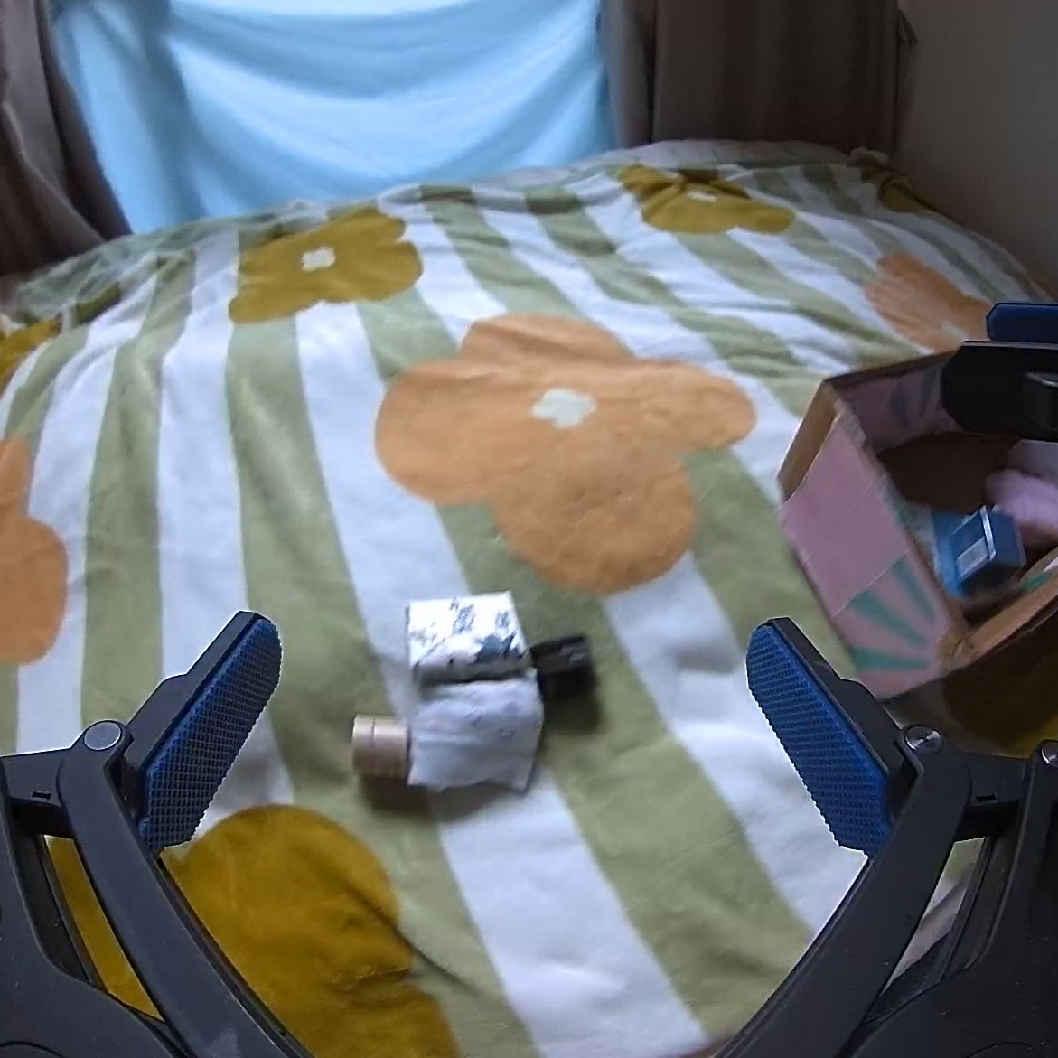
Question: Set the gripper width for the white packet near (463, 637): how wide is it?
1) 132 mm
2) 29 mm
3) 13 mm
4) 62 mm
Answer: 4

Question: checking depth order, the box near (868, 542) or the bed near (335, 470) nearer the camera?
1) the box
2) the bed
Answer: 1

Question: How far is the bed near (335, 470) away from the white packet near (463, 637)?
1) 82 mm
2) 174 mm
3) 38 mm
4) 373 mm
Answer: 2

